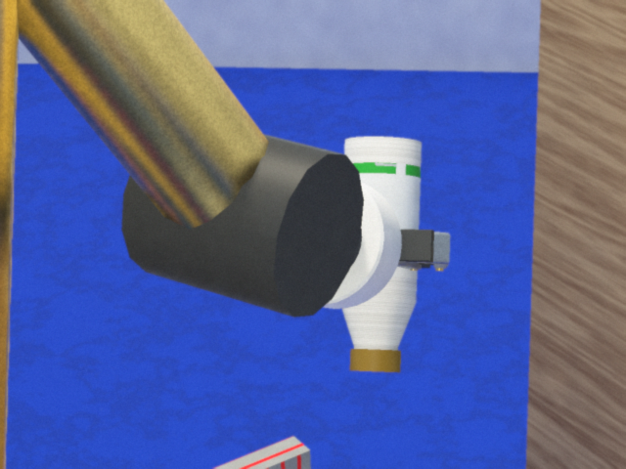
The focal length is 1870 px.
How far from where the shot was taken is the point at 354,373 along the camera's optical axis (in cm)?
310.4

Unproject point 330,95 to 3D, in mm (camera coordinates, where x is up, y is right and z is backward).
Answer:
(304, 37, -4078)

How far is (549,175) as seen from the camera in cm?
213.7

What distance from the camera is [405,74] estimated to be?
4.162 m

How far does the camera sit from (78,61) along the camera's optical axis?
2.446ft

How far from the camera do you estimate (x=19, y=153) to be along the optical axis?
3.868m

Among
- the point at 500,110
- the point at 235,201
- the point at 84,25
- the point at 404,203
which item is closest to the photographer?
the point at 84,25

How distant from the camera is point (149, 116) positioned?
765 mm

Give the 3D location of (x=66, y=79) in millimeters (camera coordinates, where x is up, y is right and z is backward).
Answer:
(63, -100, -756)

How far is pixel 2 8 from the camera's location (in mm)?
718

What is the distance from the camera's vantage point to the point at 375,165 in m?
1.090

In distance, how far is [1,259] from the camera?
756mm

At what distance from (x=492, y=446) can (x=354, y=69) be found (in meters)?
1.472

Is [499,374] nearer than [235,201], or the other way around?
[235,201]

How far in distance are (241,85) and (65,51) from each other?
3.405 metres

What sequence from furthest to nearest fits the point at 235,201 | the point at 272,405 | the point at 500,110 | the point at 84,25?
the point at 500,110 > the point at 272,405 > the point at 235,201 > the point at 84,25

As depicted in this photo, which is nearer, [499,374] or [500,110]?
[499,374]

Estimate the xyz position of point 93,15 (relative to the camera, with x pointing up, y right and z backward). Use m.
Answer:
(0.086, -0.086, -0.735)

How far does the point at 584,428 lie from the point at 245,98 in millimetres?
1982

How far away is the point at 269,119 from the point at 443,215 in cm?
56.6

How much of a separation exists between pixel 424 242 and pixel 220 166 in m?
0.234

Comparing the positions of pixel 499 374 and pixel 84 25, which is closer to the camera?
pixel 84 25

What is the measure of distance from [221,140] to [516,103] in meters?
3.275
